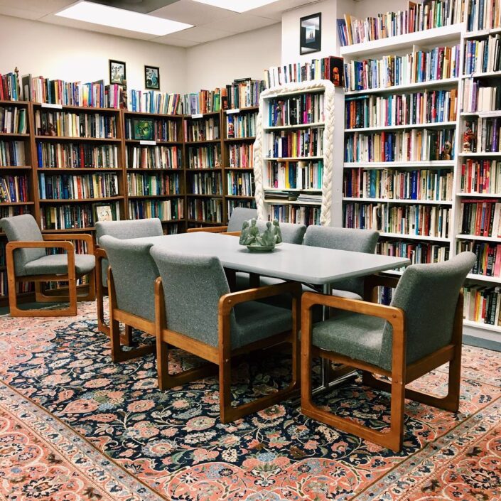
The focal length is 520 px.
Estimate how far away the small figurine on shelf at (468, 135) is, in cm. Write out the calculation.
Edge pixels: (471, 123), (465, 152)
Physical span ≈ 21.9 cm
Span in pixels = √((471 − 465)² + (152 − 123)²) = 30 px
Distance from the camera = focal length × physical span / span in pixels = 520 × 21.9 / 30 = 379.6 cm
